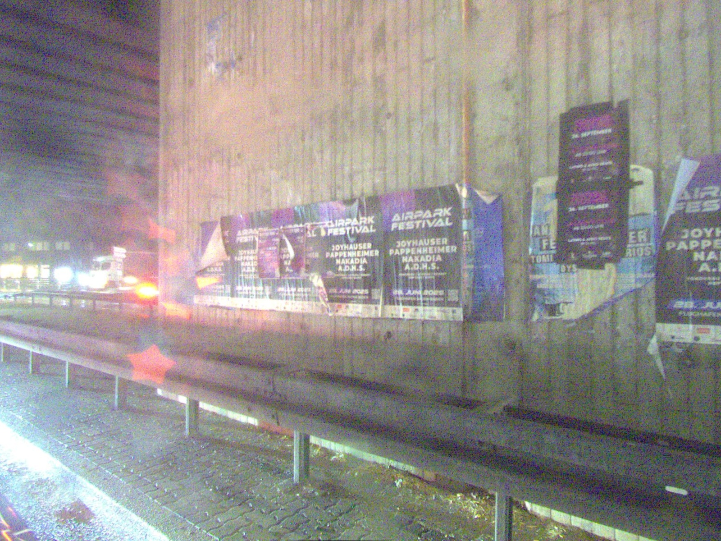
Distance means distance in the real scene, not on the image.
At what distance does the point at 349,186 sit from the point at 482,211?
1.04 m

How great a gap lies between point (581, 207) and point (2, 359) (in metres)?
8.66

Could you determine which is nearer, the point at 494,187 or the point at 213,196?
the point at 494,187

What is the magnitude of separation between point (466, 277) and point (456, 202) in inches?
17.9

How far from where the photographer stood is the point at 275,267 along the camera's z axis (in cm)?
379

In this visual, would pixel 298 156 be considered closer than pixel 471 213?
No

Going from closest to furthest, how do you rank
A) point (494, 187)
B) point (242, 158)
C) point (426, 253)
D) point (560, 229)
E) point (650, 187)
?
point (650, 187), point (560, 229), point (494, 187), point (426, 253), point (242, 158)

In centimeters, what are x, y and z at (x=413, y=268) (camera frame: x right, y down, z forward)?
(35, -1, 298)

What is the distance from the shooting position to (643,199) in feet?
7.32

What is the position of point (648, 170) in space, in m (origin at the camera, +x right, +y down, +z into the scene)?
(1.38, -0.47, 2.23)

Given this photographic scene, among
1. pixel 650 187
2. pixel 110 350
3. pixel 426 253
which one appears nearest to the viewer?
pixel 650 187

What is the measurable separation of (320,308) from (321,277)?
0.24 metres

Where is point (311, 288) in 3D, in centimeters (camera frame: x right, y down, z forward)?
(-39, 13, 354)

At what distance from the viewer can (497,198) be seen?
8.99 feet

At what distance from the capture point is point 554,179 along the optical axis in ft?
8.19

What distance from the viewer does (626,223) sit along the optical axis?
226 centimetres

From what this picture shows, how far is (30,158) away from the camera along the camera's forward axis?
13202 mm

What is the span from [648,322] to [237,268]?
326cm

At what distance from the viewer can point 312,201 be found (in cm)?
358

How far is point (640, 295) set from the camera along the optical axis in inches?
88.2

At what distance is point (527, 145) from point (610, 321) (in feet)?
3.35

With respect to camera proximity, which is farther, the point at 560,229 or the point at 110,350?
the point at 110,350

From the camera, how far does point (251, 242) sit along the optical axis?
157 inches
